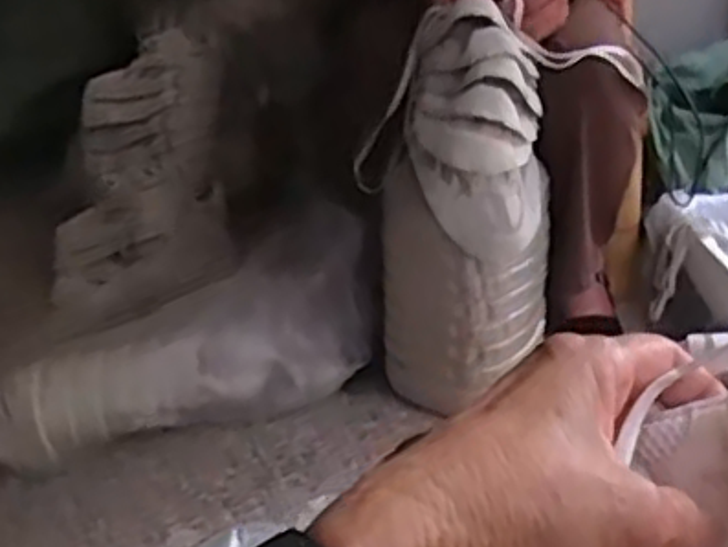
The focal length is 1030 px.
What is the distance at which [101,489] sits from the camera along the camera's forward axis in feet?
3.952

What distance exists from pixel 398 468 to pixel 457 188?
87.5 centimetres

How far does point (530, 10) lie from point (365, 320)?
0.445 meters

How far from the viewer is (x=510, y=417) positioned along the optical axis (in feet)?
0.973

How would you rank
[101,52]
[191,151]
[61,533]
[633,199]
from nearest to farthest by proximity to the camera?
[61,533] → [633,199] → [191,151] → [101,52]

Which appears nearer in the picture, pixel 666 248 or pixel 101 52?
pixel 666 248

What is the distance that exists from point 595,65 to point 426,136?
0.244 metres

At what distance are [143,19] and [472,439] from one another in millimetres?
1662

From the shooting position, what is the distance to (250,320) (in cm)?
129.7

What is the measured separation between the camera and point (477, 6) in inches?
42.93

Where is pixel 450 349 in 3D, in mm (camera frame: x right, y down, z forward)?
(103, 90, 1225)

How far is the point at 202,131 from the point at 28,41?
82.0cm

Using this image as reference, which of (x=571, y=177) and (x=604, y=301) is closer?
(x=571, y=177)

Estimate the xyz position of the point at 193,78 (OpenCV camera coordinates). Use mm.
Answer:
(-264, -306, 1676)

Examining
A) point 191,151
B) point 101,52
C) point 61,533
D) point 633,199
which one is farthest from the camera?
point 101,52

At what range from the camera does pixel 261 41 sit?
186.4 centimetres

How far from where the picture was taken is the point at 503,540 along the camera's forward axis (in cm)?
27.3

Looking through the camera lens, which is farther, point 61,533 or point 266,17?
point 266,17

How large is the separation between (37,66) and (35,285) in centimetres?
88.2

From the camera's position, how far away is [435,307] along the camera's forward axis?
48.00 inches

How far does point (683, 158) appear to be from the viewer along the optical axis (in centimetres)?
157.7

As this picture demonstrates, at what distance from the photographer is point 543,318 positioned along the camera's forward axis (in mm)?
1319

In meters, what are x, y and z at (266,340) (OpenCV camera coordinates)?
(-0.116, 0.082, 1.281)
